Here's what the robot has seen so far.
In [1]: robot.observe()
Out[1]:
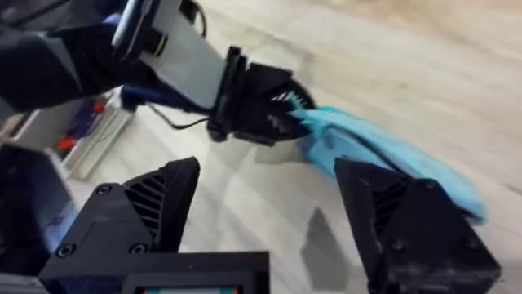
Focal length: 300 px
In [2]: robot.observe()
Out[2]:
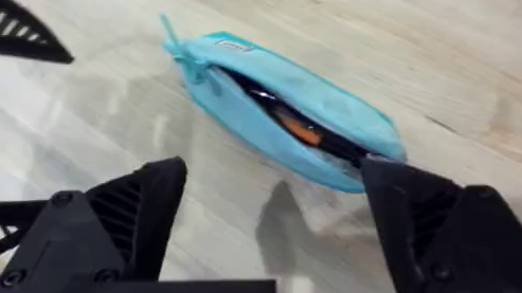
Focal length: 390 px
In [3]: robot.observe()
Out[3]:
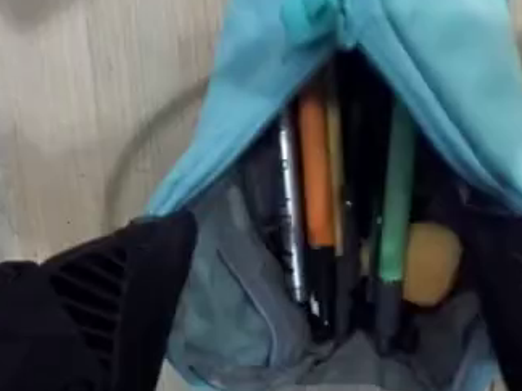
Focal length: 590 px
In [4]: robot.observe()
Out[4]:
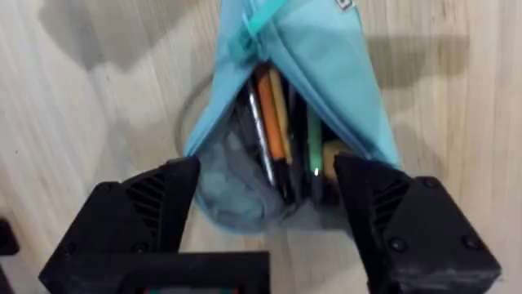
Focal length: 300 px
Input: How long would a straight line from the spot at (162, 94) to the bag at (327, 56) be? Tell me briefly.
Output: About 15.7 cm, straight-line.
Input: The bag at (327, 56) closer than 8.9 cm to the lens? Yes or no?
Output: No
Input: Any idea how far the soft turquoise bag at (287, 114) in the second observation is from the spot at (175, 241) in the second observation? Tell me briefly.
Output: 19.1 cm
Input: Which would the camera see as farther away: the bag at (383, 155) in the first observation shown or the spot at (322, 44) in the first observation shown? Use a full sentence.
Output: I'd go with the spot at (322, 44) in the first observation shown.
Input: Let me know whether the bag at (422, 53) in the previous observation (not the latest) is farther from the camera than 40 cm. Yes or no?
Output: No
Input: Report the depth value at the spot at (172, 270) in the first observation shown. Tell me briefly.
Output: That's 10.1 cm.
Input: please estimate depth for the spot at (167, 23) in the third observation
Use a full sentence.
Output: The camera is 26.1 cm from the spot at (167, 23) in the third observation.
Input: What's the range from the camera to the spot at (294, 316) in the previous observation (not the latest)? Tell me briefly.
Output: Close to 23.2 cm.
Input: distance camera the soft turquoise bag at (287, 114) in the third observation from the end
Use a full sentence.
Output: The camera is 29.5 cm from the soft turquoise bag at (287, 114) in the third observation from the end.
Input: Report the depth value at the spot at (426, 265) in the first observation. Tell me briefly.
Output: I'd estimate 10.4 cm.
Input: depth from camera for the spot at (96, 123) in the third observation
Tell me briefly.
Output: Close to 27.8 cm.
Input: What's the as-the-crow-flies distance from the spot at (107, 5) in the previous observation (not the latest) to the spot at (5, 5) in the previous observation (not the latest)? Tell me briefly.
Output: About 4.7 cm, straight-line.
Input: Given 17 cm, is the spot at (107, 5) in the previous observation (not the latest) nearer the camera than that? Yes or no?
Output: No
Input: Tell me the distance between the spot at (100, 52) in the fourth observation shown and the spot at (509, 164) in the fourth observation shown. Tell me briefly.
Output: Somewhere around 36.4 cm.
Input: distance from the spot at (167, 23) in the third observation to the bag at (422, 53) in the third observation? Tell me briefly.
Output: Roughly 12.9 cm in a straight line.
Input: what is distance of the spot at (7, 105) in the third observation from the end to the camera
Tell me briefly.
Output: Around 48.7 cm.
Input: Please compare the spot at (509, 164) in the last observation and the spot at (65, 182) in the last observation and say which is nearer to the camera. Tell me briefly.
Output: It's the spot at (509, 164) in the last observation.
